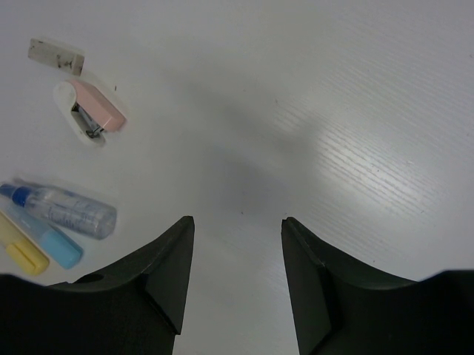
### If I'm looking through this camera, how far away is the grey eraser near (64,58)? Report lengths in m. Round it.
Depth: 0.29 metres.

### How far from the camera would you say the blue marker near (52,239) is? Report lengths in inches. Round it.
Approximately 12 inches.

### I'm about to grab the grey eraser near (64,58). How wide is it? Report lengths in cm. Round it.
2 centimetres, roughly.

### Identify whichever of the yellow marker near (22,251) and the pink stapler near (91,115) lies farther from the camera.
The yellow marker is the more distant one.

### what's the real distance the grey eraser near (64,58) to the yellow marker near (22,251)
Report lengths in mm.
I get 217 millimetres.

